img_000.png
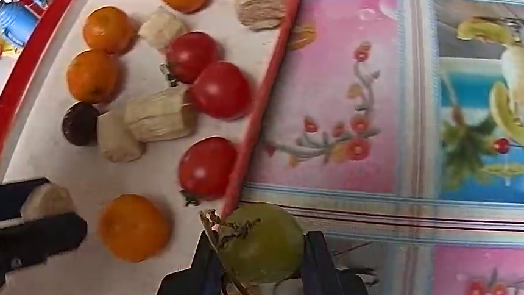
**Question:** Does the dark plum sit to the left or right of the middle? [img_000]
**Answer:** left

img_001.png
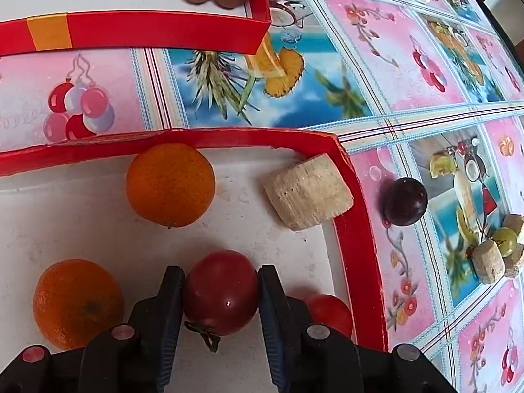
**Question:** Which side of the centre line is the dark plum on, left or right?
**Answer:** right

